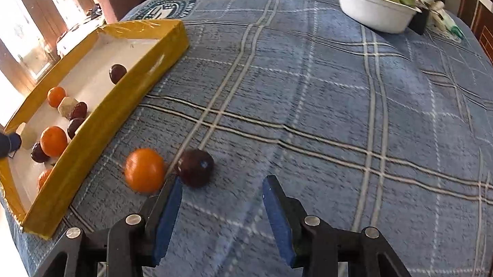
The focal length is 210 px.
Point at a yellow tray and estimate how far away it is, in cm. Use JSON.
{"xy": [115, 111], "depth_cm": 19.9}
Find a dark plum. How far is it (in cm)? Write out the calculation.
Position in the image: (196, 168)
Endpoints: (187, 185), (203, 150)
Size in the image = √((203 − 187)² + (185 − 150)²) = 38 px
Physical size ≈ 2.9 cm
Distance = focal length × physical size ÷ size in the image = 210 × 2.9 ÷ 38 = 16.0 cm
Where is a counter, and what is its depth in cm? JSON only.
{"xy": [327, 101], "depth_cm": 18.2}
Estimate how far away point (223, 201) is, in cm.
14.9
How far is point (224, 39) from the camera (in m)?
0.261
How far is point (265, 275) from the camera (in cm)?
10.9
